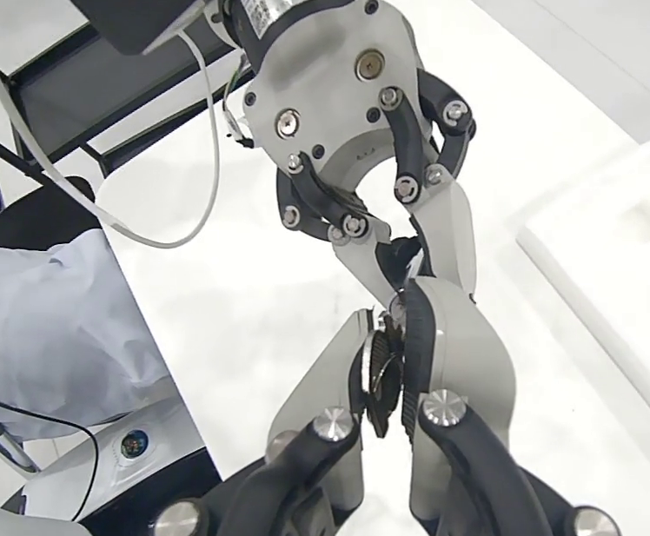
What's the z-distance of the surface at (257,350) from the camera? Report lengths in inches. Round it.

19 inches

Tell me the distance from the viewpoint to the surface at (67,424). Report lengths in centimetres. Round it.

63 centimetres

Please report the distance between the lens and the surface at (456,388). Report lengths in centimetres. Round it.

9 centimetres

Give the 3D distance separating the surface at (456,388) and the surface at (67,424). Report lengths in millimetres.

704 millimetres

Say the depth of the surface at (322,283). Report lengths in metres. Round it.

0.49 metres

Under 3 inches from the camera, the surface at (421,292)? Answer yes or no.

no

